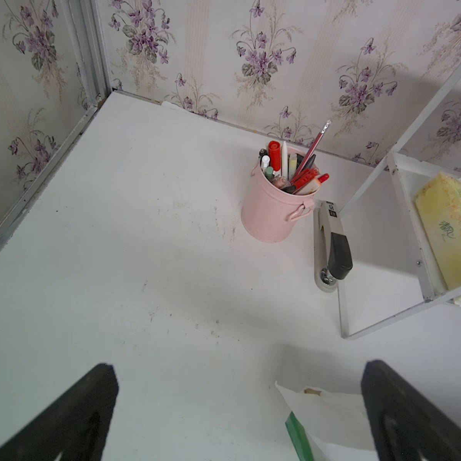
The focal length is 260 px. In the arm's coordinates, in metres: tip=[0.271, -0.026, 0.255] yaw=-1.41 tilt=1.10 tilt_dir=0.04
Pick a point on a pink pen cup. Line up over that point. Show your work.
Pink pen cup: at (273, 210)
Going straight down, the gripper lands at: (191, 406)
Error right in the picture ≈ 0.086 m
Error up in the picture ≈ 0.217 m
Picture right, in the arm's axes = (cos(yaw), sin(yaw)) = (cos(-1.41), sin(-1.41)) = (0.160, -0.987)
Picture up, in the arm's axes = (-sin(yaw), cos(yaw)) = (0.987, 0.160)
Move = error right × picture right + error up × picture up = 0.086 × (0.160, -0.987) + 0.217 × (0.987, 0.160) = (0.228, -0.050) m
Target = tip + move = (0.271, -0.026) + (0.228, -0.050) = (0.499, -0.076) m
Length of the move = √(0.228² + (-0.050)²) = 0.233 m
Lined up before the move (within 0.02 m)? 0.233 ≥ 0.02, so no
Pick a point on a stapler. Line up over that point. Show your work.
Stapler: at (334, 264)
Going straight down, the gripper lands at: (191, 406)
Error right in the picture ≈ 0.183 m
Error up in the picture ≈ 0.160 m
Picture right, in the arm's axes = (cos(yaw), sin(yaw)) = (cos(-1.41), sin(-1.41)) = (0.160, -0.987)
Picture up, in the arm's axes = (-sin(yaw), cos(yaw)) = (0.987, 0.160)
Move = error right × picture right + error up × picture up = 0.183 × (0.160, -0.987) + 0.160 × (0.987, 0.160) = (0.187, -0.155) m
Target = tip + move = (0.271, -0.026) + (0.187, -0.155) = (0.458, -0.181) m
Length of the move = √(0.187² + (-0.155)²) = 0.243 m
Lined up before the move (within 0.02 m)? 0.243 ≥ 0.02, so no
